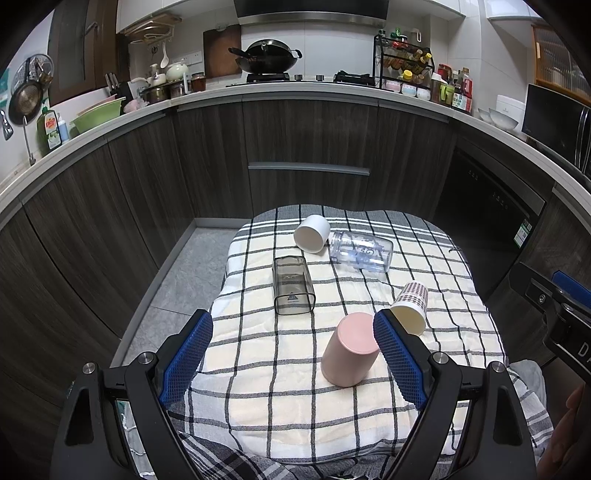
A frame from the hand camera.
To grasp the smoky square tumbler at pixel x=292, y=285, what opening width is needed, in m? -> 0.074 meters
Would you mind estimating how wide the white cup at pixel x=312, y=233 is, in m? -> Somewhere near 0.067 meters.
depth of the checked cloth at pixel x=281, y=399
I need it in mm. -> I'd estimate 270 millimeters.
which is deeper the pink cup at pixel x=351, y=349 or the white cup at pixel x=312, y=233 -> It would be the white cup.
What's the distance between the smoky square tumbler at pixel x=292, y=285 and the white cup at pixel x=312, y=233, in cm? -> Best guess: 11.5 centimeters.
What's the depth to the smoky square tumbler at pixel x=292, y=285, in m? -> 0.426 meters, roughly.
